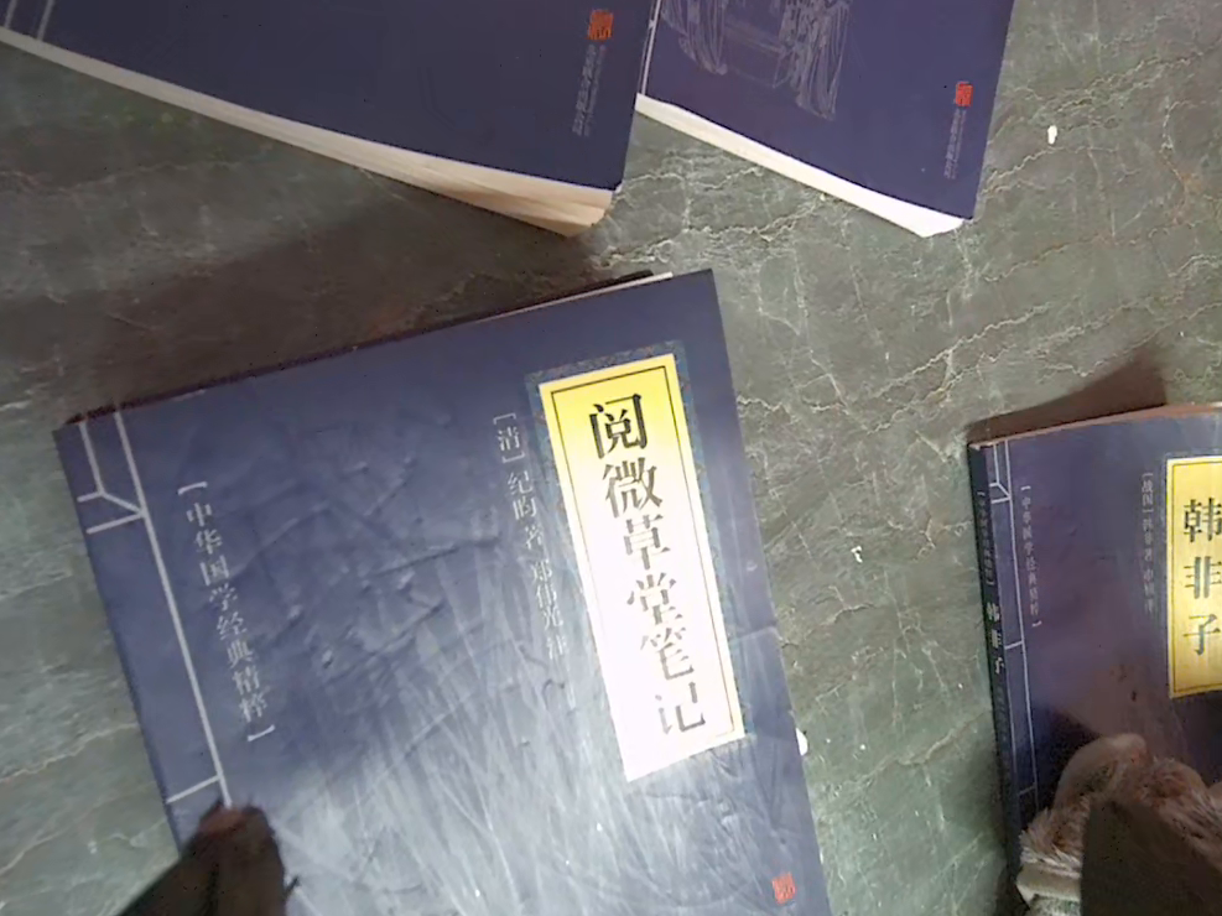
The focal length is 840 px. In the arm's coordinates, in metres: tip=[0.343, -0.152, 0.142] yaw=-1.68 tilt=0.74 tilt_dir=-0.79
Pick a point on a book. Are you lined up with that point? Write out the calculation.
Book: pixel (425, 544)
Where the gripper would land, going straight down: (466, 663)
Error right in the picture ≈ -0.010 m
Error up in the picture ≈ 0.023 m
Picture right, in the arm's axes = (cos(yaw), sin(yaw)) = (cos(-1.68), sin(-1.68)) = (-0.109, -0.994)
Picture up, in the arm's axes = (-sin(yaw), cos(yaw)) = (0.994, -0.109)
Move = error right · picture right + error up · picture up = -0.010 · (-0.109, -0.994) + 0.023 · (0.994, -0.109) = (0.024, 0.007) m
New position = tip + move = (0.343, -0.152) + (0.024, 0.007) = (0.367, -0.145) m
Length of the move = √(0.024² + 0.007²) = 0.025 m
Lined up (within 0.02 m)? 0.025 ≥ 0.02, so no
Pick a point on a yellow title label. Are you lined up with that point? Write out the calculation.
Yellow title label: pixel (614, 415)
Where the gripper would land, going straight down: (466, 663)
Error right in the picture ≈ 0.028 m
Error up in the picture ≈ 0.048 m
Picture right, in the arm's axes = (cos(yaw), sin(yaw)) = (cos(-1.68), sin(-1.68)) = (-0.109, -0.994)
Picture up, in the arm's axes = (-sin(yaw), cos(yaw)) = (0.994, -0.109)
Move = error right · picture right + error up · picture up = 0.028 · (-0.109, -0.994) + 0.048 · (0.994, -0.109) = (0.045, -0.033) m
New position = tip + move = (0.343, -0.152) + (0.045, -0.033) = (0.388, -0.185) m
Length of the move = √(0.045² + (-0.033)²) = 0.056 m
Lined up (within 0.02 m)? 0.056 ≥ 0.02, so no
